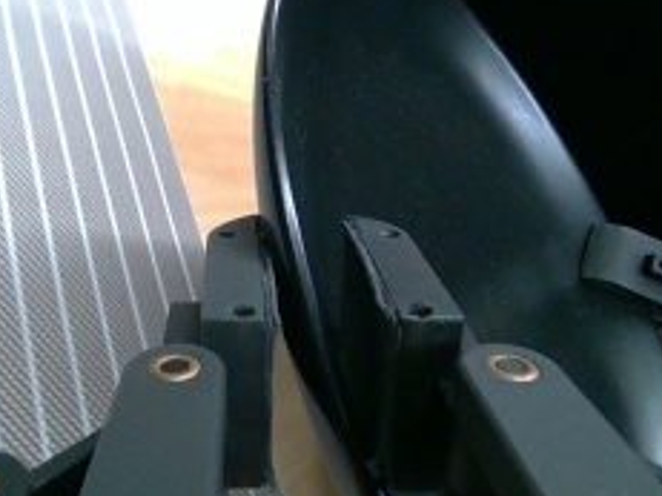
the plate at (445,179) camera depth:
22 cm.
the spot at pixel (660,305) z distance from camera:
24 cm.
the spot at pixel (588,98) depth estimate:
133 cm.
